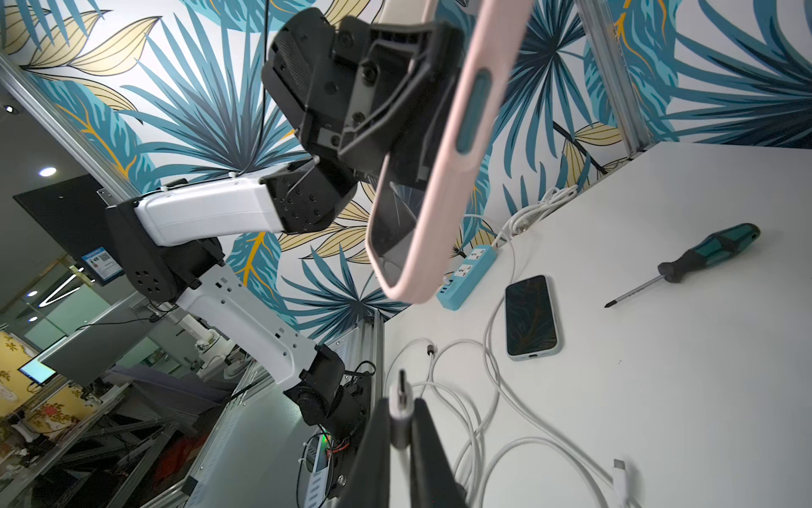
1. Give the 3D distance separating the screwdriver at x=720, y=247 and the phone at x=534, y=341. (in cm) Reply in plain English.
Straight-line distance, the screwdriver at x=720, y=247 to the phone at x=534, y=341: 23.1 cm.
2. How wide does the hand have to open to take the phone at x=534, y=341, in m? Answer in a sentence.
A gripper closing on the phone at x=534, y=341 needs an opening of about 0.071 m.
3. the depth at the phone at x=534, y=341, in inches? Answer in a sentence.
From the lens, the phone at x=534, y=341 is about 15.9 in away.
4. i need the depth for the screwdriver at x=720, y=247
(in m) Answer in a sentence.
The camera is separated from the screwdriver at x=720, y=247 by 0.329 m.
